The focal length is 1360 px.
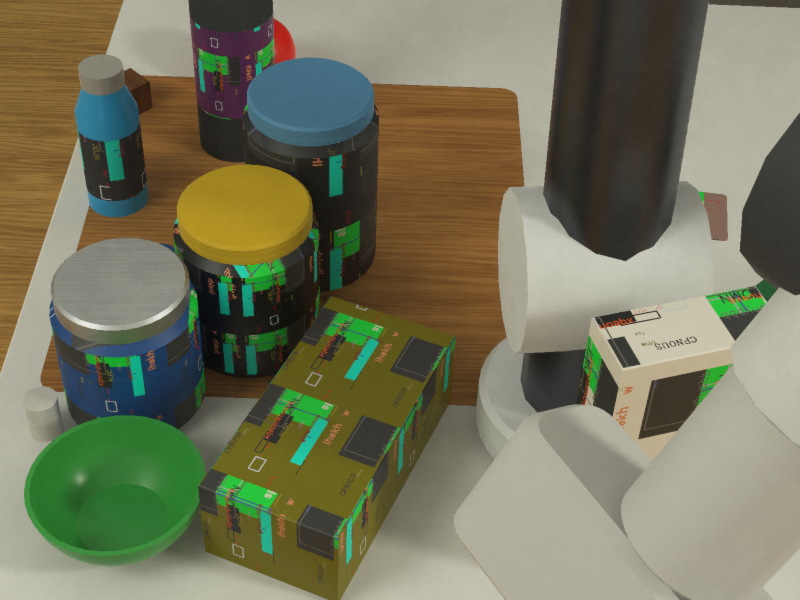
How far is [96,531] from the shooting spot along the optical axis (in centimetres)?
78.0

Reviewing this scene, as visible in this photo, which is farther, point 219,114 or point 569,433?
point 219,114

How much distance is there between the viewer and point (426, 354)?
2.665 ft

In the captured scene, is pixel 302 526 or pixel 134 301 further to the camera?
pixel 134 301

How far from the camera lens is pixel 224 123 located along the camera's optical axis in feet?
3.328

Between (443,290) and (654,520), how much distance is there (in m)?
0.478

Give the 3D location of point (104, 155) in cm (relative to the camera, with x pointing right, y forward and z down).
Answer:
(-20.6, 94.9, -10.1)

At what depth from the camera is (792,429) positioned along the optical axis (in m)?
0.430

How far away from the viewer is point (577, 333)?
73.5 centimetres

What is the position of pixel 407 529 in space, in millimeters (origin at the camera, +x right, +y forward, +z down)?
(4, 793, 134)

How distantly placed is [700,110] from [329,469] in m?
0.523

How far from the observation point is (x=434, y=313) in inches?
36.42

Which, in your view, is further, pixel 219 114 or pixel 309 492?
pixel 219 114

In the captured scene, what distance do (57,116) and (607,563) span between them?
5.986 ft

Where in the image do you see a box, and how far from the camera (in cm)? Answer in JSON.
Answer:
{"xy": [328, 448], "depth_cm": 75.7}

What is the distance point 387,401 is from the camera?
2.571ft

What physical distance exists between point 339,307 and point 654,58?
27.5 centimetres

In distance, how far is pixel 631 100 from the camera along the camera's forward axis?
2.177 ft
